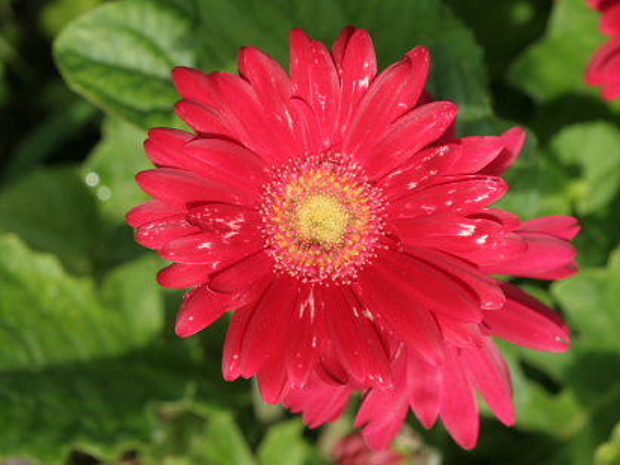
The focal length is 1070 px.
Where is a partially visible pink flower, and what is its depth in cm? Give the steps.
Position in the image: (444, 378)
Edge pixels: (311, 426), (564, 329)
Apparent span = √((564 − 311)² + (426 − 329)²) = 271 px
Actual span ≈ 5.7 cm
Depth = focal length × actual span ÷ apparent span = 1070 × 5.7 ÷ 271 = 22.5 cm
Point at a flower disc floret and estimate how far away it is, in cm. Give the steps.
Position in the image: (322, 219)
Edge pixels: (319, 156), (326, 283)
Apparent span = √((326 − 319)² + (283 − 156)²) = 127 px
Actual span ≈ 2.9 cm
Depth = focal length × actual span ÷ apparent span = 1070 × 2.9 ÷ 127 = 24.4 cm
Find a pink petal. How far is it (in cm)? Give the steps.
Position in the image: (448, 198)
Edge pixels: (385, 210), (506, 186)
Apparent span = √((506 − 385)² + (210 − 186)²) = 123 px
Actual span ≈ 2.5 cm
Depth = focal length × actual span ÷ apparent span = 1070 × 2.5 ÷ 123 = 21.7 cm
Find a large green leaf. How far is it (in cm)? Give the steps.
Position in the image: (260, 20)
Edge pixels: (58, 41), (456, 20)
Apparent span = √((456 − 58)² + (41 − 20)²) = 399 px
Actual span ≈ 10.9 cm
Depth = focal length × actual span ÷ apparent span = 1070 × 10.9 ÷ 399 = 29.2 cm
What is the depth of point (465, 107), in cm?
26.6
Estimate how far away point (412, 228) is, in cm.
22.4
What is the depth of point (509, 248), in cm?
21.1
